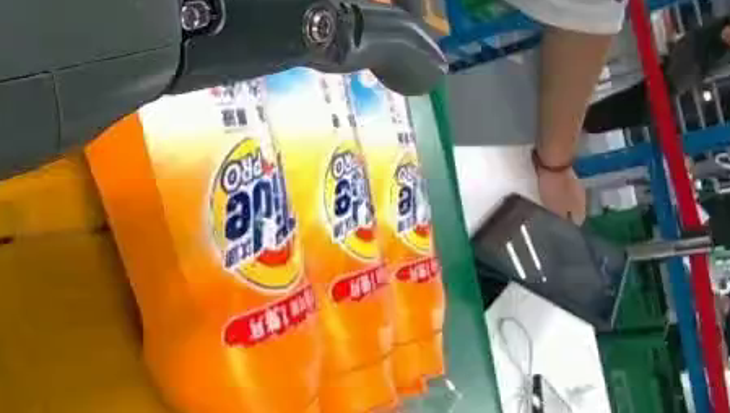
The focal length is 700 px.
Question: Work out how far the point at column 434, row 394 is from the camera's viewpoint.
Answer: about 439 millimeters

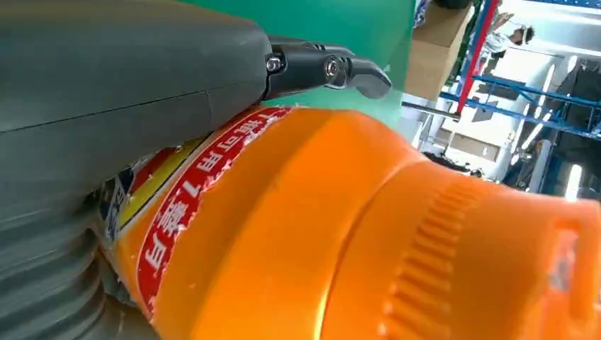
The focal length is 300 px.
Question: Work out how far the point at column 342, row 38 is from the camera's viewpoint.
Answer: about 509 millimeters

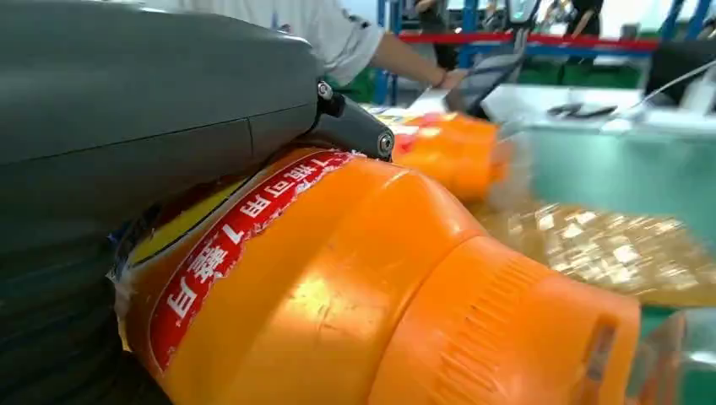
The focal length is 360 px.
Question: Work out how far the point at column 345, row 29 is from the camera's viewpoint.
Answer: about 821 millimeters

